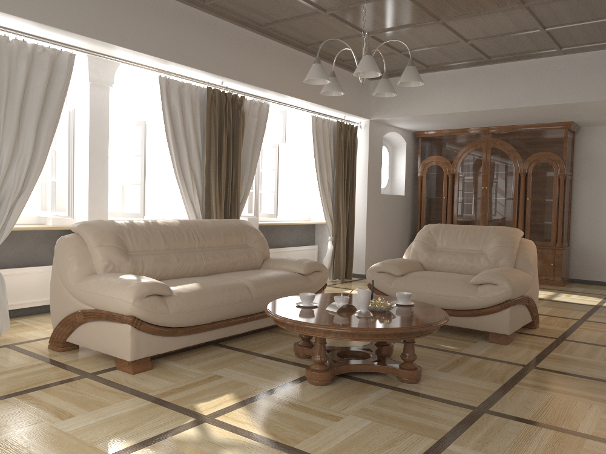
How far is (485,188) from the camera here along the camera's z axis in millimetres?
8161

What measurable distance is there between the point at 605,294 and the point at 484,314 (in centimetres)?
360

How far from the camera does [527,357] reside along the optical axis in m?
3.83

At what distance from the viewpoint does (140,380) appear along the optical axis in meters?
3.12

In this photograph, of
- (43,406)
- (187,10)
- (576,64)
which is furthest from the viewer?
(576,64)

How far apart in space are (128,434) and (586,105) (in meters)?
6.11

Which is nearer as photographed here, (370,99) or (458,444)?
(458,444)

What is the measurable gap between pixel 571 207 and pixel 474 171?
4.86 ft

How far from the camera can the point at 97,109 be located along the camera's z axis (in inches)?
190

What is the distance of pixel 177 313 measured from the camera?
3.42 m

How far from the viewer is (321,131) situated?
7030mm

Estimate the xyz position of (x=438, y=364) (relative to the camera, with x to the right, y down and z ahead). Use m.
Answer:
(0.91, 0.92, 3.59)

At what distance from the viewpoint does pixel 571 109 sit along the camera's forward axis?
6.52 m

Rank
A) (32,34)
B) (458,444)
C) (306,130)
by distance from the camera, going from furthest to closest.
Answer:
(306,130) > (32,34) > (458,444)

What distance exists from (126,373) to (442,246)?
310 cm

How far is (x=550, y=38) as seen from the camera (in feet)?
18.6

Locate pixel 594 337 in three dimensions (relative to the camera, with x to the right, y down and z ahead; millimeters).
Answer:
(2446, 929, 4502)

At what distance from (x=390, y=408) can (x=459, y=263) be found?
238cm

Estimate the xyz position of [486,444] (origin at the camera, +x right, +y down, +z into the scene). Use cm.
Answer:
(82, 97, 239)

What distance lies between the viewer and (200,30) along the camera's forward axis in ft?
16.6

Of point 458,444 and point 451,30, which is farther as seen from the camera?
point 451,30

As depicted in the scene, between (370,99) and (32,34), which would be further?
(370,99)

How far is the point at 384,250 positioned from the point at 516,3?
166 inches
